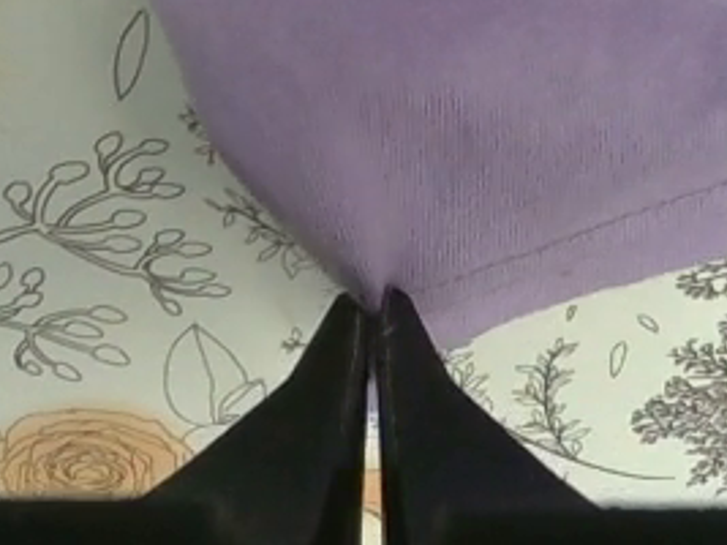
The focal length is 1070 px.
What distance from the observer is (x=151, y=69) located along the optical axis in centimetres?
13.8

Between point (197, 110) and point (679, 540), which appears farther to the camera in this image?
point (197, 110)

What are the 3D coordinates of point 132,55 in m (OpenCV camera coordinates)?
(-0.030, -0.028, 0.136)

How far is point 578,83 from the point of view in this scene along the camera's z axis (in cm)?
14.1

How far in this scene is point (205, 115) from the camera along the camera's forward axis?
0.14 meters

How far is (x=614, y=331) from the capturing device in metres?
0.18

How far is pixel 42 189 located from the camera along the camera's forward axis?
0.494ft

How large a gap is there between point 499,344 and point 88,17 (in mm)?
88

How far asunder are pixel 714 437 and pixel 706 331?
32 millimetres

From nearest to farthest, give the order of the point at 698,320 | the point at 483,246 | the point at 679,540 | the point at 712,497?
the point at 679,540, the point at 483,246, the point at 698,320, the point at 712,497

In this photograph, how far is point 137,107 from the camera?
14.2 centimetres

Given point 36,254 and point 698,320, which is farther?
point 698,320

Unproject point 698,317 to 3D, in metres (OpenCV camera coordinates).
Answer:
(0.057, 0.007, 0.182)

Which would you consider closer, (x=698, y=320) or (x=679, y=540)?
(x=679, y=540)

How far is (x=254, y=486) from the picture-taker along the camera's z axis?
8.3 centimetres

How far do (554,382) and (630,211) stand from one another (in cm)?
4.5

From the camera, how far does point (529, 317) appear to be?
178mm

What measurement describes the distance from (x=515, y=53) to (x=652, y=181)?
0.100ft

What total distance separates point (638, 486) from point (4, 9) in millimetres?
152

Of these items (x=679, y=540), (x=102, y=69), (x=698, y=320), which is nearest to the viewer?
(x=679, y=540)

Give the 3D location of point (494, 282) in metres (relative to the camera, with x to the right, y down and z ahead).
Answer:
(0.020, 0.001, 0.164)

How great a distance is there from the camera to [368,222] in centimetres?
15.3

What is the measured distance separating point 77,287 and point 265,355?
33 mm
